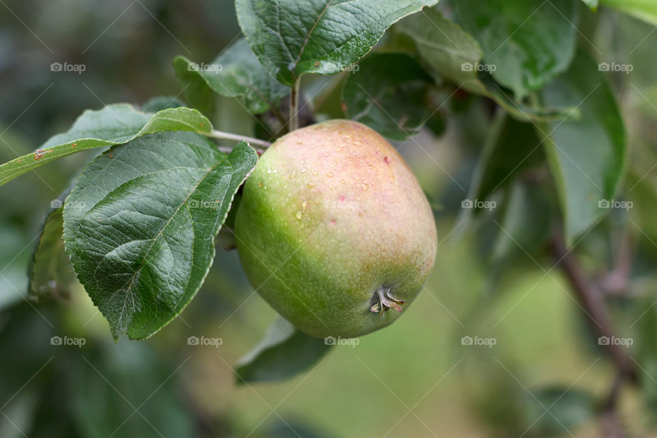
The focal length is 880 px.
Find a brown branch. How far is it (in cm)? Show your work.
Location: (593, 306)
Edges: (555, 237), (633, 380)
Apparent span = √((633 - 555)² + (380 - 237)²) = 163 px
Actual span ≈ 10.3 cm
Depth = focal length · actual span / apparent span = 880 · 10.3 / 163 = 55.6 cm
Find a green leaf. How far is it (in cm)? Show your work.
Location: (150, 224)
Edges: (102, 313), (199, 136)
Apparent span = √((199 - 102)² + (313 - 136)²) = 202 px
Actual span ≈ 6.5 cm
Depth = focal length · actual span / apparent span = 880 · 6.5 / 202 = 28.3 cm
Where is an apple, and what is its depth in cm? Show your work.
Location: (336, 230)
Edges: (309, 126), (363, 333)
Apparent span = √((363 - 309)² + (333 - 126)²) = 214 px
Actual span ≈ 7.1 cm
Depth = focal length · actual span / apparent span = 880 · 7.1 / 214 = 29.2 cm
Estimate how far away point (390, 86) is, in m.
0.361
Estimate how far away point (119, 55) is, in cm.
74.3
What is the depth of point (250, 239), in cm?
29.9
